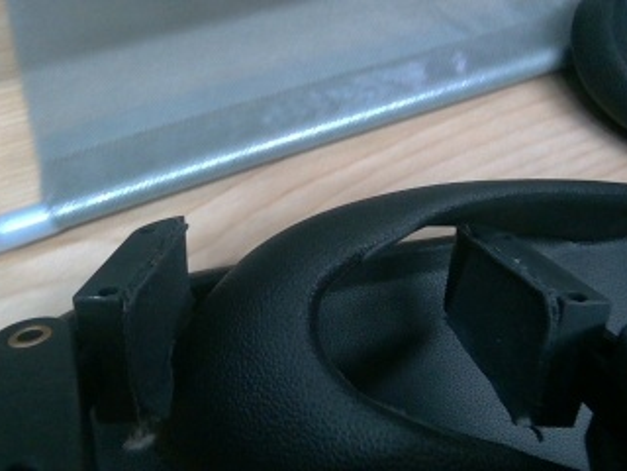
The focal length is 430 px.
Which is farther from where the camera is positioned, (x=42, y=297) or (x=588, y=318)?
(x=42, y=297)

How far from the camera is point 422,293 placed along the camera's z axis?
0.131 meters

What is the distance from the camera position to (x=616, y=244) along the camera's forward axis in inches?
6.03

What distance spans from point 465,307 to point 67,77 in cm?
17.3

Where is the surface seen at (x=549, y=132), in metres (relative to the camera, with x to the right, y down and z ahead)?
(0.095, -0.042, 0.180)

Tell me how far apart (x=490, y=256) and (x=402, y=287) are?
0.157 feet

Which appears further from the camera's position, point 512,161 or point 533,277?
point 512,161

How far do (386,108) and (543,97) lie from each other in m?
0.072

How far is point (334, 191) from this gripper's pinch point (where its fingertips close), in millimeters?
51

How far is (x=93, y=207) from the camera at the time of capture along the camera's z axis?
139 millimetres

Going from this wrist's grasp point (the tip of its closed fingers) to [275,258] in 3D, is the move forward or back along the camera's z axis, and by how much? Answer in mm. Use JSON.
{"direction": "back", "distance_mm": 26}

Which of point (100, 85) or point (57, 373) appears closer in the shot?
point (57, 373)

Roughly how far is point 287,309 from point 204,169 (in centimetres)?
8.9

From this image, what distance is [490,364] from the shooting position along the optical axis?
8.8cm

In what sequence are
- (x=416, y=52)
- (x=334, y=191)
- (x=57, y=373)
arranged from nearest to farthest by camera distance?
(x=57, y=373) → (x=334, y=191) → (x=416, y=52)

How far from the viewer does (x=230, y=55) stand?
18.0cm

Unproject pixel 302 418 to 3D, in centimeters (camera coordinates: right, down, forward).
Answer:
(-0.2, 2.9, 6.6)

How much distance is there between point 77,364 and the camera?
6.0cm

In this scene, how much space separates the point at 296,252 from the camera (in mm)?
89

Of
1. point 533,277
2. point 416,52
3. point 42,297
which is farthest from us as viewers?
point 416,52

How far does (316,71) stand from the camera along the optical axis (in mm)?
181

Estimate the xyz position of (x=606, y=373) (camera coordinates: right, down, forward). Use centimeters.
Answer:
(4.5, 2.1, 6.9)

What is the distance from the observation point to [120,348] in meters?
0.066

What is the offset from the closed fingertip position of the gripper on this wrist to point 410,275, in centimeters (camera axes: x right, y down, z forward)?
(2.9, 0.5, 2.1)

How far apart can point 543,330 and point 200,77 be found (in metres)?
0.155

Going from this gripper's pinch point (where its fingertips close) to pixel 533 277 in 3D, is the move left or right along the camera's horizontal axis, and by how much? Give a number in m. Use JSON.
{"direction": "right", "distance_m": 0.037}

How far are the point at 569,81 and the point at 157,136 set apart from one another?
17.7cm
